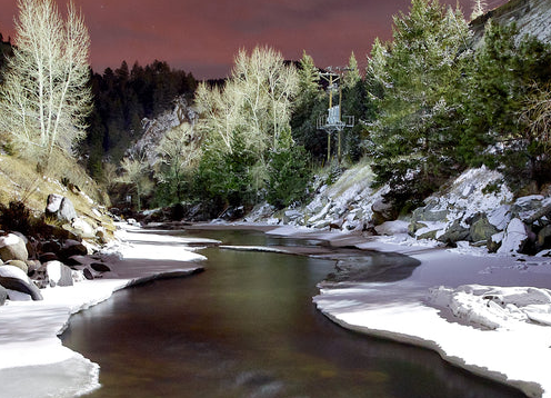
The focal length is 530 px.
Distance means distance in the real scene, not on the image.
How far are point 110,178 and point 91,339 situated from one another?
2681 inches

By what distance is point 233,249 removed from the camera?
2605 cm

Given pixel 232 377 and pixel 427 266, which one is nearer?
pixel 232 377

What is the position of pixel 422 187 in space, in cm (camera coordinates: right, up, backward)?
(823, 60, -2928)

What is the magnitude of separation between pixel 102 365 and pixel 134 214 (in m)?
57.6

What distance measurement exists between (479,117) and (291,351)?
17.2 metres

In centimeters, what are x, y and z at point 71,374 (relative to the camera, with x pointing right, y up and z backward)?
(-259, -226, -690)

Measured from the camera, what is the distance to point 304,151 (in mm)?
48767

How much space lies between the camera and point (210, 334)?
9.33 m

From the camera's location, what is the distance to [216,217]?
2250 inches

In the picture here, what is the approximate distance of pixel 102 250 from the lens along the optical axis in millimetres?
19353

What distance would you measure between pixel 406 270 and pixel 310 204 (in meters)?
28.6

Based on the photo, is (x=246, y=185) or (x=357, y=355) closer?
(x=357, y=355)

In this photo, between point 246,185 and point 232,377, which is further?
point 246,185

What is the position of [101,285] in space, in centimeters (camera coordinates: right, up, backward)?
(-448, -230, -1428)

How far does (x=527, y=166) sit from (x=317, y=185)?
2810 centimetres

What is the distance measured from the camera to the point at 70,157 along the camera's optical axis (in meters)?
34.8

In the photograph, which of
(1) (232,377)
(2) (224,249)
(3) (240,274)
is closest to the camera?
(1) (232,377)

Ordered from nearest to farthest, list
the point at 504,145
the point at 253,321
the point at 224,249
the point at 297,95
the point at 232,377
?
the point at 232,377, the point at 253,321, the point at 504,145, the point at 224,249, the point at 297,95

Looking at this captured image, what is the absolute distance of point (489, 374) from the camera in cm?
627

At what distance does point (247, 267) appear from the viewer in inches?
746

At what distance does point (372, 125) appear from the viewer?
35.1 m

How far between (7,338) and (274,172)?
38.6 meters
